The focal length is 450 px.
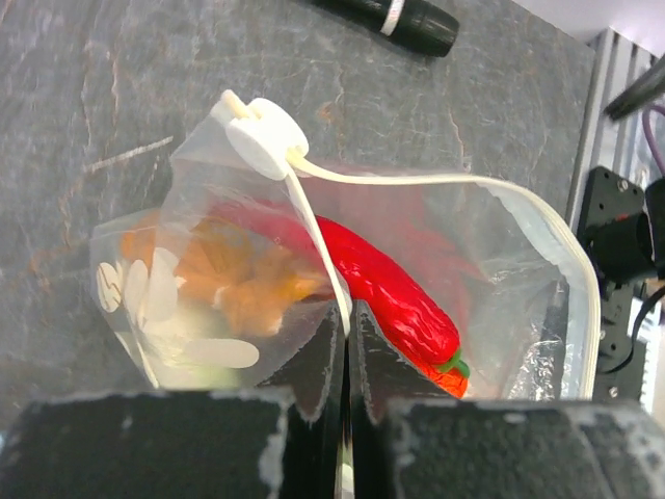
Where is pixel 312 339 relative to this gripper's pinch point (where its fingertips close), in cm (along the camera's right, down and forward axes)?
(-1.0, 0.2, -4.4)

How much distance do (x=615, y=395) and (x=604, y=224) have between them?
165 mm

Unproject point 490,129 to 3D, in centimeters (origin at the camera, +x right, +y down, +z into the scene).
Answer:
(16.4, -12.4, 45.6)

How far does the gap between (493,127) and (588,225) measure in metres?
0.14

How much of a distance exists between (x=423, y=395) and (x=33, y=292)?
0.33 m

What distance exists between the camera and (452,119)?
0.45 meters

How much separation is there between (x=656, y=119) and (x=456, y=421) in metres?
0.65

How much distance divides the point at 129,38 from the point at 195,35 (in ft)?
0.18

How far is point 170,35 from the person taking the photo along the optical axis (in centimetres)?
39.1

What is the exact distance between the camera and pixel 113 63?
37.1cm

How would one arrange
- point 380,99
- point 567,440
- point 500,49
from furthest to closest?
point 500,49
point 380,99
point 567,440

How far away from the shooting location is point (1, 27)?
1.168ft

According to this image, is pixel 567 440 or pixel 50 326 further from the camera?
pixel 50 326

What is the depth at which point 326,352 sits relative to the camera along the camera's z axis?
0.10m

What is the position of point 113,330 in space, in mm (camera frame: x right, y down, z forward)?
(-152, 56, 319)

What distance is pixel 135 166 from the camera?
354 mm

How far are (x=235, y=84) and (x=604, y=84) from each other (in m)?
0.43

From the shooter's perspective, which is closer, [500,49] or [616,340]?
[616,340]

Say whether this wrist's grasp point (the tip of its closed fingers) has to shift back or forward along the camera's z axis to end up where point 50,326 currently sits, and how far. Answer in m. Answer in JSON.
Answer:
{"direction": "forward", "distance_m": 0.163}

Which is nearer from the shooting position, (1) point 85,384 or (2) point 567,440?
(2) point 567,440

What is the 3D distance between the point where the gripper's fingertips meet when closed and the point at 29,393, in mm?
263

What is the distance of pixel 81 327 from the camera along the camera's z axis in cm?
31.7

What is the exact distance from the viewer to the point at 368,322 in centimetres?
11.5

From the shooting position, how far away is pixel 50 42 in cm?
36.3

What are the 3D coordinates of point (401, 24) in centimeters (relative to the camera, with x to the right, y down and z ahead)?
(6.6, -21.3, 42.1)

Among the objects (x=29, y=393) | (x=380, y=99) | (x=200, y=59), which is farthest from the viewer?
(x=380, y=99)

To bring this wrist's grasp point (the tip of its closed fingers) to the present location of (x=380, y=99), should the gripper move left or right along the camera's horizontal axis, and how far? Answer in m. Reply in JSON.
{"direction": "right", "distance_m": 0.041}
